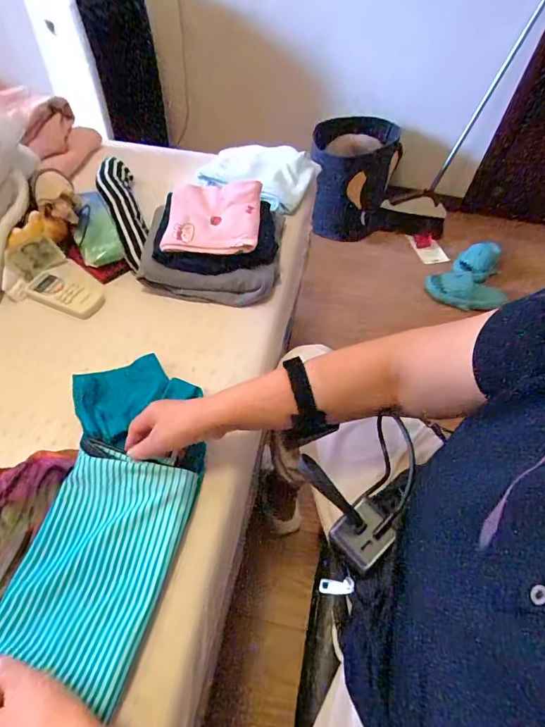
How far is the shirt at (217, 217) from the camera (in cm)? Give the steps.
Edges: (168, 219), (259, 219)
Actual span ≈ 15.4 cm
Span in the image = 259 - 168 = 91 px
Focal length ≈ 410 px
Distance = focal length × actual span / span in the image = 410 × 15.4 / 91 = 69.4 cm
